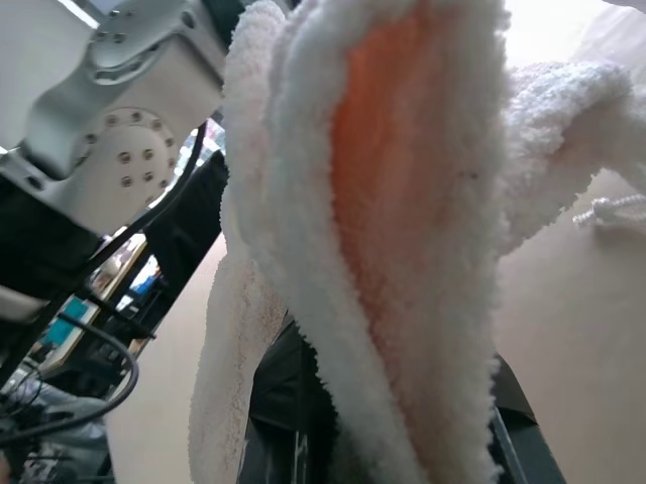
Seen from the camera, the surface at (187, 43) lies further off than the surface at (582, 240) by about 0.028 meters.
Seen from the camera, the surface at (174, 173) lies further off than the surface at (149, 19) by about 0.028 meters.
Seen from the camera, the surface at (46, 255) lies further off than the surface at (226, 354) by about 0.091 meters.
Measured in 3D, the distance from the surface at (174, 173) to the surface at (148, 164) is 0.016 meters.
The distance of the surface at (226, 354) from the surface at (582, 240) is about 0.131 meters.
